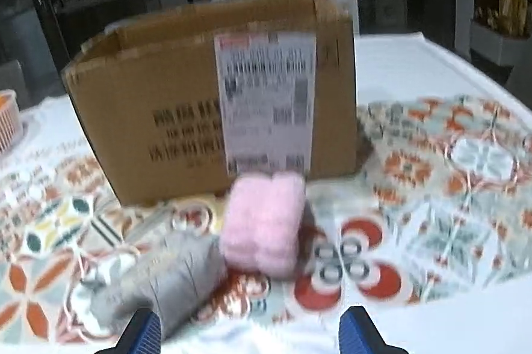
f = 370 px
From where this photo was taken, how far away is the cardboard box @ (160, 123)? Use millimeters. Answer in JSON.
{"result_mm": 290}
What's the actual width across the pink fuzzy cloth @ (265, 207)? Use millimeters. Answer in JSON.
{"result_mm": 50}
